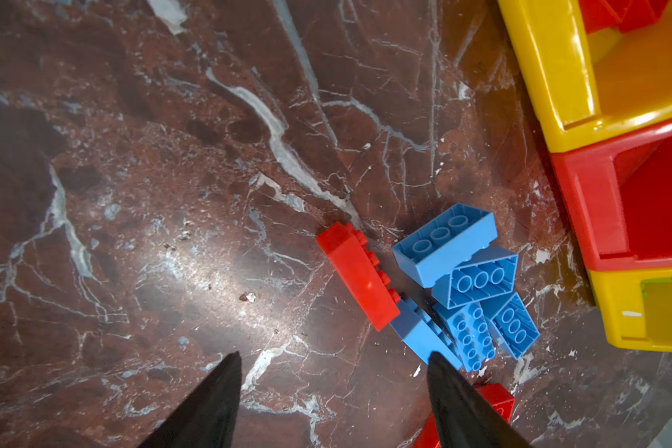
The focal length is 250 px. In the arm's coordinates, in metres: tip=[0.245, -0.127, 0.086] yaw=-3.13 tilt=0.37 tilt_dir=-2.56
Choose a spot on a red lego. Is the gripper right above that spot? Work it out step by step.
Red lego: at (357, 277)
Where the gripper would land: (291, 271)
Offset right in the image ~ 0.033 m
Offset up in the image ~ 0.006 m (measured parallel to the ground, though from here the point appears below the landing spot)
Image right, in the arm's axes = (cos(yaw), sin(yaw)) = (cos(-3.13), sin(-3.13)) = (-1.000, -0.012)
Image up, in the arm's axes = (-sin(yaw), cos(yaw)) = (0.012, -1.000)
Move = offset right * image right + offset up * image up = 0.033 * (-1.000, -0.012) + 0.006 * (0.012, -1.000) = (-0.033, -0.006) m
Goal = tip + move = (0.245, -0.127) + (-0.033, -0.006) = (0.212, -0.133) m
Length of the move = sqrt((-0.033)**2 + (-0.006)**2) = 0.034 m
Lined up (within 0.02 m)? 0.034 >= 0.02, so no
